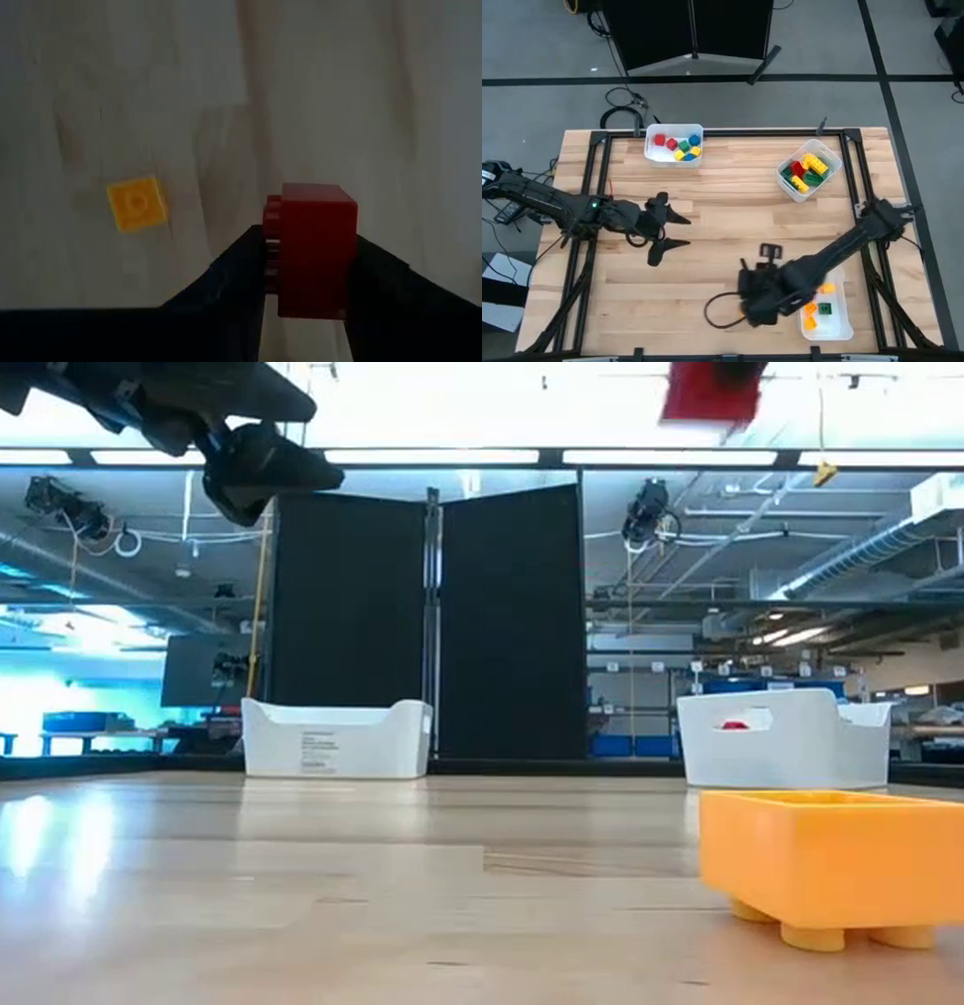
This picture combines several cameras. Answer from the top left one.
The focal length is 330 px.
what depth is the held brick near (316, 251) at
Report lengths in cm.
8.1
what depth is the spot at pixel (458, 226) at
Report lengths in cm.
26.7
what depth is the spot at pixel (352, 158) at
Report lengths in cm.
25.7
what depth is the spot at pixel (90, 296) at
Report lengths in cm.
24.2
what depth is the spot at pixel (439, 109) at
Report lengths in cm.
26.3
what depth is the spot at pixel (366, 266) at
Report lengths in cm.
7.3
